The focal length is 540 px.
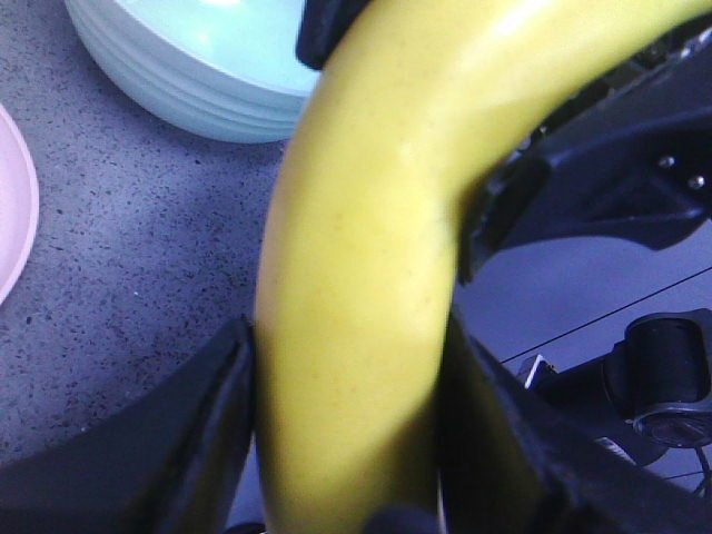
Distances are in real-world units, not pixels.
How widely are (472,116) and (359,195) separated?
0.023 metres

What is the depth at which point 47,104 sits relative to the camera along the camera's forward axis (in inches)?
11.99

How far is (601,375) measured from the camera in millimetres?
471

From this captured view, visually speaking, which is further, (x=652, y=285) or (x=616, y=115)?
(x=652, y=285)

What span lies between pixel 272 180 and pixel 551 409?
295mm

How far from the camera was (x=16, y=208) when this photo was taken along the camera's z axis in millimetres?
249

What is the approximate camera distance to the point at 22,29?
320 mm

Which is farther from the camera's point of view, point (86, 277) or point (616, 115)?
point (86, 277)

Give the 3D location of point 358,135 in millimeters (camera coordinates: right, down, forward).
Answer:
(0, -18, 92)

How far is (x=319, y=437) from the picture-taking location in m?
0.100

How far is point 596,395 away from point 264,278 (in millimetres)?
445

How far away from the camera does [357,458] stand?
10.0 centimetres

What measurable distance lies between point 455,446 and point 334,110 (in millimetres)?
65

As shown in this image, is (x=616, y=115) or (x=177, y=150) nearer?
(x=616, y=115)

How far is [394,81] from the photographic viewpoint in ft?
0.296

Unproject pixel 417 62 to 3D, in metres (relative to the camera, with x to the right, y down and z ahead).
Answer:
(0.010, -0.029, 0.089)

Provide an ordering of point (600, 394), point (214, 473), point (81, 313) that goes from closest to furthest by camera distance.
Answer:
point (214, 473) → point (81, 313) → point (600, 394)

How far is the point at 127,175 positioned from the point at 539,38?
271 millimetres

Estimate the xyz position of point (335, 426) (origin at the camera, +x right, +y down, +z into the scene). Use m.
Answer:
(-0.004, 0.033, 0.099)

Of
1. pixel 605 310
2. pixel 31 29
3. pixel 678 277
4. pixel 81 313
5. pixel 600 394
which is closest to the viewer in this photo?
pixel 81 313

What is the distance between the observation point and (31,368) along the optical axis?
0.782 feet

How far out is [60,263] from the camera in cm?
26.7

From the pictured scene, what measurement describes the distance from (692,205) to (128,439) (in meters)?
0.134
